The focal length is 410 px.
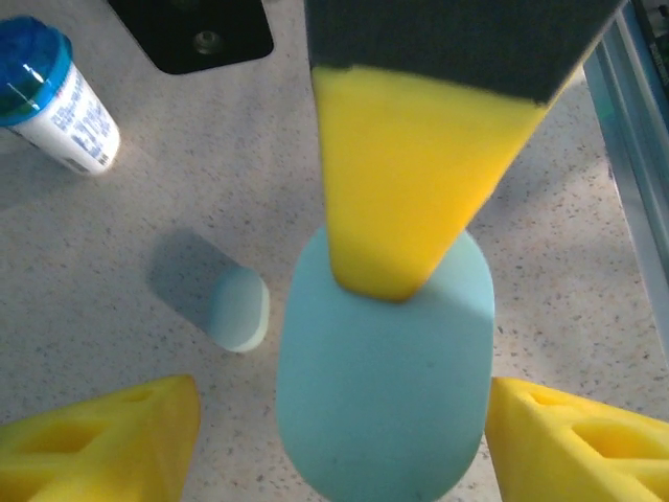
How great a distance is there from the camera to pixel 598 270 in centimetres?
28.0

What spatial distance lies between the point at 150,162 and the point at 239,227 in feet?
0.409

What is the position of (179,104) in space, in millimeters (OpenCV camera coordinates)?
(-158, -149, 412)

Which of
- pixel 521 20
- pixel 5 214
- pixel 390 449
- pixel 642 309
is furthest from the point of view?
pixel 5 214

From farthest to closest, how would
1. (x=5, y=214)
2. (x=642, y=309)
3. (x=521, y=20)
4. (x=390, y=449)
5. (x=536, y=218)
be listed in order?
1. (x=5, y=214)
2. (x=536, y=218)
3. (x=642, y=309)
4. (x=390, y=449)
5. (x=521, y=20)

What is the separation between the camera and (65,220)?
0.371 metres

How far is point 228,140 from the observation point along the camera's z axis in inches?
15.02

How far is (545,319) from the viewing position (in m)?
0.272

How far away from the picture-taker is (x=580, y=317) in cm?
26.9

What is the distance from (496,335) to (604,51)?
11.72 inches

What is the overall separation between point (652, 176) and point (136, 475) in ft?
1.250

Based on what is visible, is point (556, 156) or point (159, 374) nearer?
point (159, 374)

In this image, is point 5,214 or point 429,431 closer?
point 429,431

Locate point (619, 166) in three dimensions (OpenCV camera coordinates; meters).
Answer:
(0.225, -0.066, 0.318)

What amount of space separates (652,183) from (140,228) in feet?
1.363

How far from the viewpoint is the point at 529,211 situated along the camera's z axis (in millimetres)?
306

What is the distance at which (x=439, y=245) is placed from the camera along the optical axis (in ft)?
0.217

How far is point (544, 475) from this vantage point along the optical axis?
66 mm

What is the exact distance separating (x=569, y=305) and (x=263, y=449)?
0.738 ft

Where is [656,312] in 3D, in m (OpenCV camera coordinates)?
(0.212, 0.041, 0.265)

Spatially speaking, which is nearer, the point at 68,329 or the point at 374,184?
the point at 374,184

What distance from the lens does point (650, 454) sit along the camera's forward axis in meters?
0.063

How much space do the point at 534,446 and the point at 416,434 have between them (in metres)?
0.020
